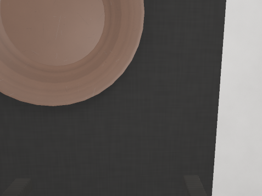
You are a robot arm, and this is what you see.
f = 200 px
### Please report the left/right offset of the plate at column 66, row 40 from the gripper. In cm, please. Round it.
The left/right gap between the gripper fingers and the plate at column 66, row 40 measures 5 centimetres to the left.

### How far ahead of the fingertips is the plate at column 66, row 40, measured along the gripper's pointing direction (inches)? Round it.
The fingertips would draw level with the plate at column 66, row 40 after a forward move of 4 inches.

